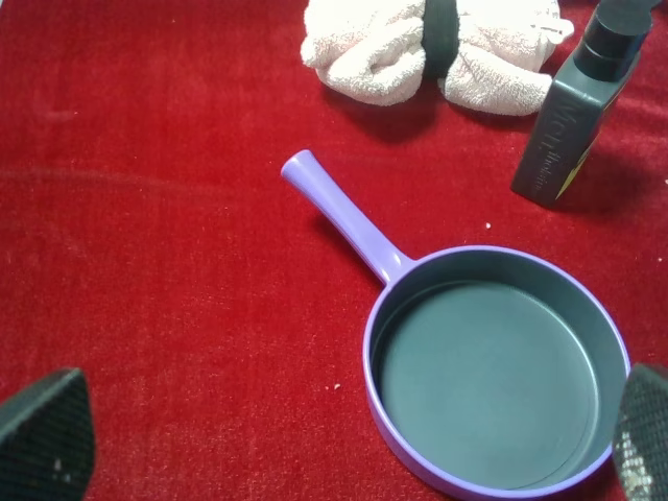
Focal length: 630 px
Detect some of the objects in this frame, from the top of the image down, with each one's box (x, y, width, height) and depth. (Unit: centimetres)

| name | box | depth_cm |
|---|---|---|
| dark gray bottle | [510, 0, 150, 207] | 36.9 |
| white towel | [301, 0, 272, 115] | 43.5 |
| purple frying pan | [282, 150, 348, 350] | 37.8 |

